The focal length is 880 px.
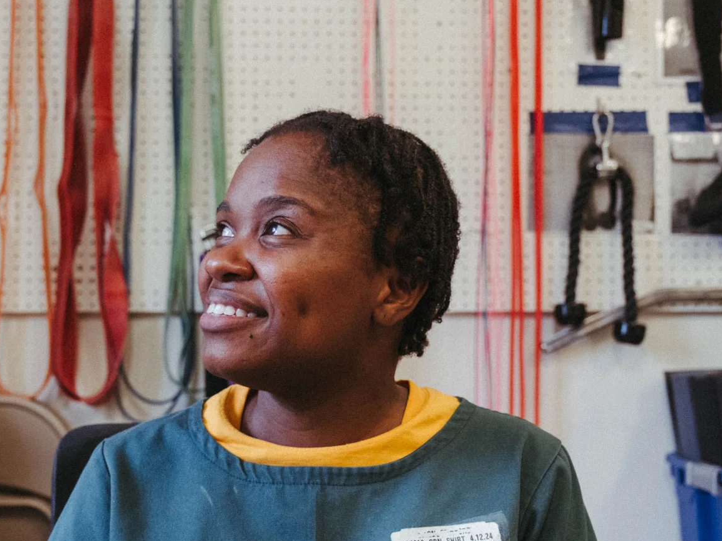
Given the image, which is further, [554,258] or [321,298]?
[554,258]

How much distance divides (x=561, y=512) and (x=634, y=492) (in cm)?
107

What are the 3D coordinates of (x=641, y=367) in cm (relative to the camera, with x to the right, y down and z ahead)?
(58, 20, 185)

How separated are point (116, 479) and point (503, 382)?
44.0 inches

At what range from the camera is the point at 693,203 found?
6.05ft

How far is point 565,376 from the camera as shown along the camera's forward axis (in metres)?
1.84

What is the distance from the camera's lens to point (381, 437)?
858 mm

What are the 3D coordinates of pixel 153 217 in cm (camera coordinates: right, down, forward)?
(-42, -11, 177)

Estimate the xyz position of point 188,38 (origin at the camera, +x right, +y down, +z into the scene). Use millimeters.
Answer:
(-348, -468, 1766)

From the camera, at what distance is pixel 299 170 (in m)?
0.86

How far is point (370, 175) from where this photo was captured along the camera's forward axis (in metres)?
0.89

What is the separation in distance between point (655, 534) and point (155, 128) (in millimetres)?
1324

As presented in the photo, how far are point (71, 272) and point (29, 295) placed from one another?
0.34 ft

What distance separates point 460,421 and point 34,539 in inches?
45.3

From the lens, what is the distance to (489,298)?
1819 mm

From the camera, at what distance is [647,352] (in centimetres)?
186

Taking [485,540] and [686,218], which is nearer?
[485,540]

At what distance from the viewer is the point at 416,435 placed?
0.88 meters

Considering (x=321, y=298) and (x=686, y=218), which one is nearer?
(x=321, y=298)

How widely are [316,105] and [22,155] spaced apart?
602 mm

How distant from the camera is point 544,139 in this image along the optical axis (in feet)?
6.00
